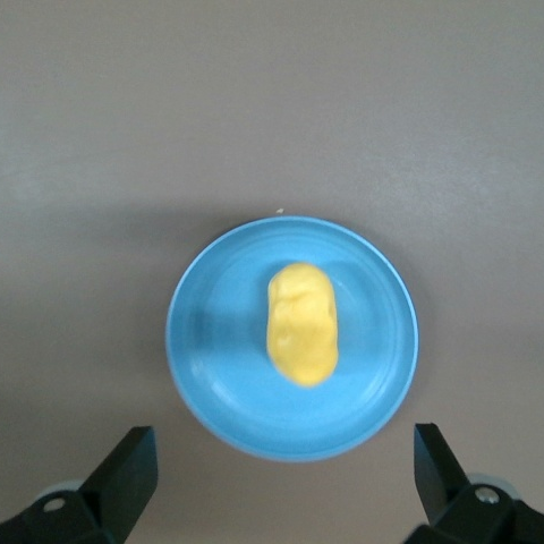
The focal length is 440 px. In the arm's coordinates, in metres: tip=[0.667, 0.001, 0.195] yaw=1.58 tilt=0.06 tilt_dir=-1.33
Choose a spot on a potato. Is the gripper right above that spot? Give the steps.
Potato: pixel (303, 323)
Spot straight below the gripper: (310, 328)
Error right in the image ≈ -0.005 m
Error up in the image ≈ 0.004 m
Image right, in the arm's axes = (cos(yaw), sin(yaw)) = (cos(1.58), sin(1.58)) = (-0.009, 1.000)
Image up, in the arm's axes = (-sin(yaw), cos(yaw)) = (-1.000, -0.009)
Move = error right × image right + error up × image up = -0.005 × (-0.009, 1.000) + 0.004 × (-1.000, -0.009) = (-0.004, -0.005) m
Goal = tip + move = (0.667, 0.001) + (-0.004, -0.005) = (0.663, -0.004) m
Distance to move = √((-0.004)² + (-0.005)²) = 0.006 m
Lined up (within 0.02 m)? 0.006 < 0.02, so yes
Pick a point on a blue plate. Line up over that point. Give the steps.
Blue plate: pixel (211, 374)
Spot straight below the gripper: (310, 328)
Error right in the image ≈ -0.086 m
Error up in the image ≈ -0.049 m
Image right, in the arm's axes = (cos(yaw), sin(yaw)) = (cos(1.58), sin(1.58)) = (-0.009, 1.000)
Image up, in the arm's axes = (-sin(yaw), cos(yaw)) = (-1.000, -0.009)
Move = error right × image right + error up × image up = -0.086 × (-0.009, 1.000) + (-0.049) × (-1.000, -0.009) = (0.050, -0.086) m
Goal = tip + move = (0.667, 0.001) + (0.050, -0.086) = (0.717, -0.085) m
Distance to move = √(0.050² + (-0.086)²) = 0.099 m
Already lined up (within 0.02 m)? 0.099 ≥ 0.02, so no
